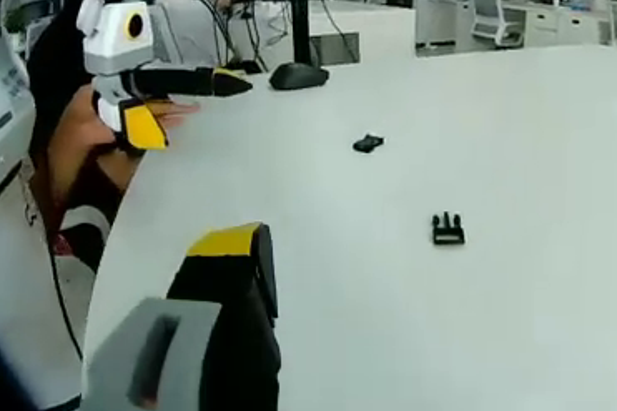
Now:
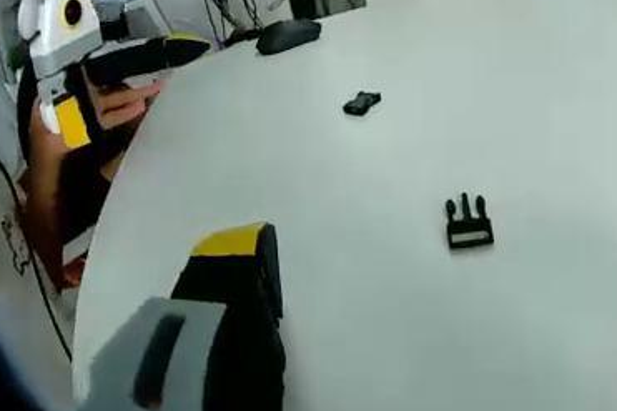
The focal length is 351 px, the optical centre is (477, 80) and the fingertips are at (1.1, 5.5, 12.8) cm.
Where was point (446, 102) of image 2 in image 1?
[436, 150]
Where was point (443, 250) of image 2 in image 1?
[428, 246]
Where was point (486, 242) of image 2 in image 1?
[459, 242]
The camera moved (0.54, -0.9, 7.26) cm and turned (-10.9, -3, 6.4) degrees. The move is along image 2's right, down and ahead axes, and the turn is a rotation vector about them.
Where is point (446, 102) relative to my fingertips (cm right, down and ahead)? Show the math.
Match in image 1: (436, 150)
Lens distortion: too large to triangulate
Estimated depth ≈ 26.2 cm
Right of the camera = (x - centre x) · depth / focal length = (446 - 477) · 26.2 / 351 = -2.3 cm
Down from the camera = (y - centre y) · depth / focal length = (102 - 80) · 26.2 / 351 = 1.6 cm
Offset = (right, down, depth) - fingertips = (-2.3, 1.6, 26.2) - (1.1, 5.5, 12.8) = (-3.4, -3.9, 13.4) cm
Between the fingers? no
